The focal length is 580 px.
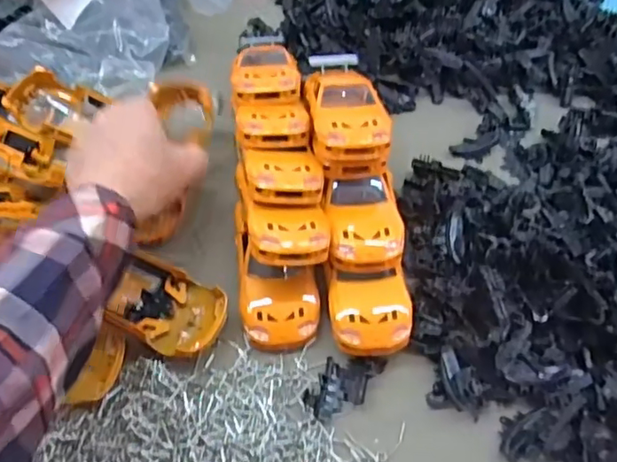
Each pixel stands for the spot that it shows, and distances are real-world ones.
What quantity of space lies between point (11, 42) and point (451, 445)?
1.546ft

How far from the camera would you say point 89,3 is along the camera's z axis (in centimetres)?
49.6

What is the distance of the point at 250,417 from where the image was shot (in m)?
0.36

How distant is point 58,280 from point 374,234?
199mm

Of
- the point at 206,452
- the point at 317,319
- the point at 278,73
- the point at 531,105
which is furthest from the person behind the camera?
the point at 531,105

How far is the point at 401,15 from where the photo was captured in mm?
539

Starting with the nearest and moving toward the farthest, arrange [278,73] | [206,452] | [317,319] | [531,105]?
1. [206,452]
2. [317,319]
3. [278,73]
4. [531,105]

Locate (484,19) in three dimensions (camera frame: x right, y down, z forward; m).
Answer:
(0.166, -0.200, 0.551)

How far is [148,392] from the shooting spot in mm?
372

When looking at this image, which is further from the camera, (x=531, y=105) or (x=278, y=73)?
(x=531, y=105)

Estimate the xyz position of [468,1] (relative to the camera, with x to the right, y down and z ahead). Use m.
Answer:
(0.153, -0.220, 0.559)

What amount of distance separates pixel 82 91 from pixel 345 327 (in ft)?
1.02

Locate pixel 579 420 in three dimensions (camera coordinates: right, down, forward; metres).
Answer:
(0.164, 0.116, 0.357)

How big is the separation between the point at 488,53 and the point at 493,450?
1.138 feet

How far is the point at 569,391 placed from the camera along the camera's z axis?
0.36 meters

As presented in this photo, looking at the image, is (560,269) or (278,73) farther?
(278,73)

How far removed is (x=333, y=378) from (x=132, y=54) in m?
0.31

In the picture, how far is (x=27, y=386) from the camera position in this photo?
0.27 m

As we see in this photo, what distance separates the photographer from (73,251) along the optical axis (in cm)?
29.5

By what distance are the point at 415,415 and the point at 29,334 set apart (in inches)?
9.25

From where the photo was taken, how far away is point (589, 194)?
0.45 meters

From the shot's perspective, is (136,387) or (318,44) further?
(318,44)

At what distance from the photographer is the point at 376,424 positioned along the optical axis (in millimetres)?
368
